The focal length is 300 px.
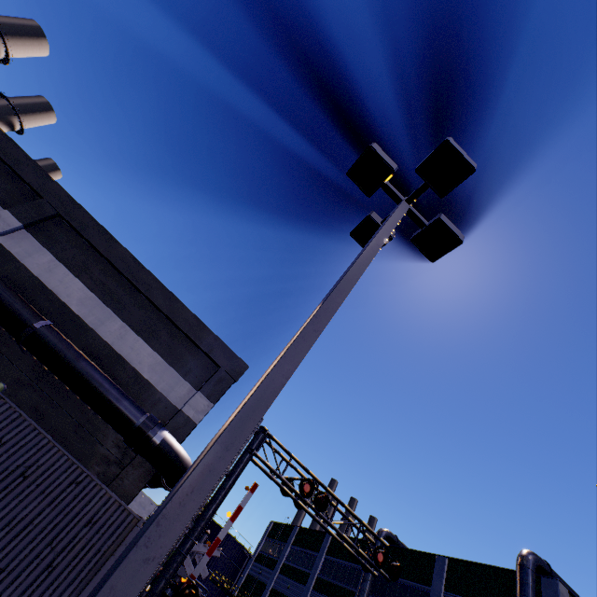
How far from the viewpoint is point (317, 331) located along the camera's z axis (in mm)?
2982

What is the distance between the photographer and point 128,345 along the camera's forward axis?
1260 cm

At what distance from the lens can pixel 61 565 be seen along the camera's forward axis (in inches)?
231

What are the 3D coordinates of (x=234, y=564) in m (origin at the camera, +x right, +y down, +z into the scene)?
(-12.45, 51.89, 58.16)

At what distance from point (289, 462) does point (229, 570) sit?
214 ft

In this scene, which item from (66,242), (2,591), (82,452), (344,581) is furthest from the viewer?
(344,581)

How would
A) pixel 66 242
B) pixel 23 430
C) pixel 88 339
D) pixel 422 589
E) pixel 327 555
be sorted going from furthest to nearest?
1. pixel 327 555
2. pixel 422 589
3. pixel 66 242
4. pixel 88 339
5. pixel 23 430

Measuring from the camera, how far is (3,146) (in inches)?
531

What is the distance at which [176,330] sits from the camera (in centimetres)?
1394

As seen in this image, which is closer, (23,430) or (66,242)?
(23,430)

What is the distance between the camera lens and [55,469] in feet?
21.1

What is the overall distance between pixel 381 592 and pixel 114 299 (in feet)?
109

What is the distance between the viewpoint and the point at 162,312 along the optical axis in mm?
13805

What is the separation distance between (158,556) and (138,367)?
12372 millimetres

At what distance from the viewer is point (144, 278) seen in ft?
46.0

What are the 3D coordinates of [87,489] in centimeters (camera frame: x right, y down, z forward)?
(-462, 417, 653)

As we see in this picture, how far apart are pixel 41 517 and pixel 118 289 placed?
30.6ft

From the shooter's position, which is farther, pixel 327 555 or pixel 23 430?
pixel 327 555

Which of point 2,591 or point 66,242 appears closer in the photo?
point 2,591

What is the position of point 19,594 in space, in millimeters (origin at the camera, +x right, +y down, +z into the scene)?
(-5111, 5418, 5461)

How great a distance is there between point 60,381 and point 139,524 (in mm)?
6968

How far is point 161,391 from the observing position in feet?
40.9

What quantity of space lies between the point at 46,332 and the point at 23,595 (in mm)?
7273
